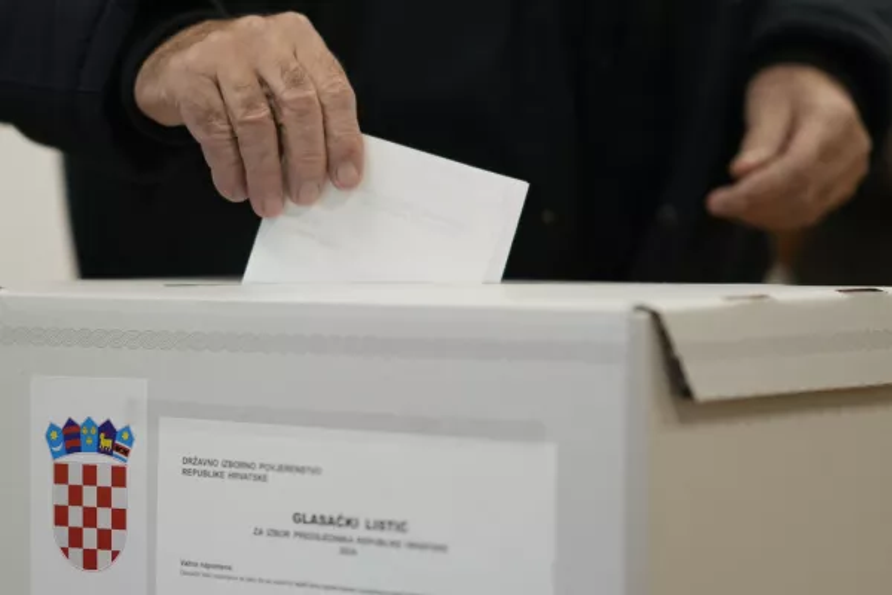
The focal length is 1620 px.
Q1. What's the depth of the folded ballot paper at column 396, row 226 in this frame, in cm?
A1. 87

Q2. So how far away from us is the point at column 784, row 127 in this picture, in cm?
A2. 110

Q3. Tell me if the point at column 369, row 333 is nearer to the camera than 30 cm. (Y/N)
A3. N.

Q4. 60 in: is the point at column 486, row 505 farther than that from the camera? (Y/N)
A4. N.

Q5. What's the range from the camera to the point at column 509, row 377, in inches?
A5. 28

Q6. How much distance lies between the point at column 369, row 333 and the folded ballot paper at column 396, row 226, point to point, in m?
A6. 0.16

